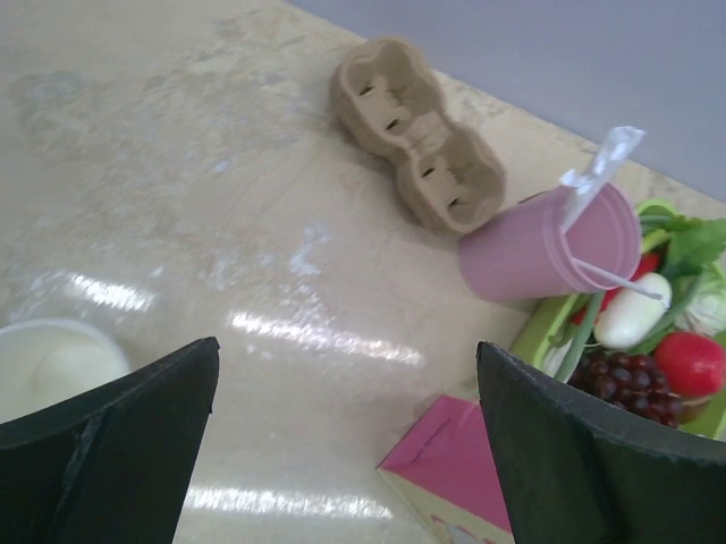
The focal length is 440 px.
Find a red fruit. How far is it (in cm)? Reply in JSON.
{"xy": [689, 357], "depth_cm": 51.2}
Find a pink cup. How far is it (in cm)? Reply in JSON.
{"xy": [517, 257], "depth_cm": 43.7}
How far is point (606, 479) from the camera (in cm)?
6.8
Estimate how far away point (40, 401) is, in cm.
33.5
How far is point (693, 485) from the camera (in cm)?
5.0
